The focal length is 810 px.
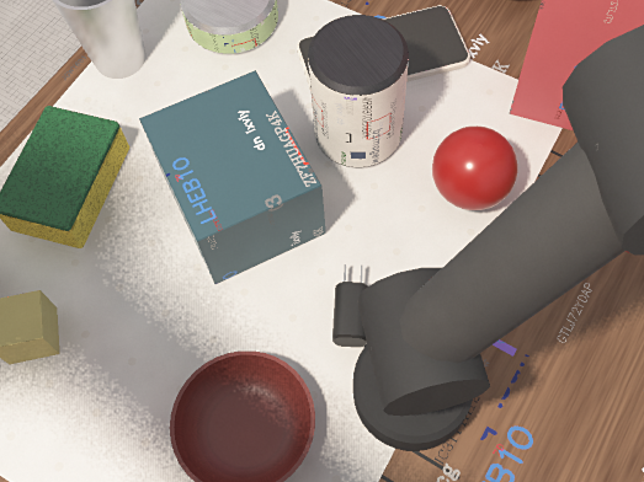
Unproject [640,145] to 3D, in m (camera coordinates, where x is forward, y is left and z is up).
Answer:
(0.291, -0.115, 0.035)

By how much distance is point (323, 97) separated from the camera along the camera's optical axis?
1.966 feet

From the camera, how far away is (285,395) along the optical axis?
0.585 meters

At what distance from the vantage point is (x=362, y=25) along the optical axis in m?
0.599

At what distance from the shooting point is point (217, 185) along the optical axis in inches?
22.87

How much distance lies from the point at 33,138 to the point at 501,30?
416 mm

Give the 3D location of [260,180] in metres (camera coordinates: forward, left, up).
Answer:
(0.581, 0.044, 0.044)

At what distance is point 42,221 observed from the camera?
62.1 centimetres

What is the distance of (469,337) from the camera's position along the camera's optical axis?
421 mm

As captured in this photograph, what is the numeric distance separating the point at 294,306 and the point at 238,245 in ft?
0.224

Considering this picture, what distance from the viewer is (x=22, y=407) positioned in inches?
23.57

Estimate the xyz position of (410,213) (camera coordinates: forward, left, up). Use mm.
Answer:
(654, -72, 22)

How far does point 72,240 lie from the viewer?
0.637m

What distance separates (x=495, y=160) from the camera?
60.0 cm
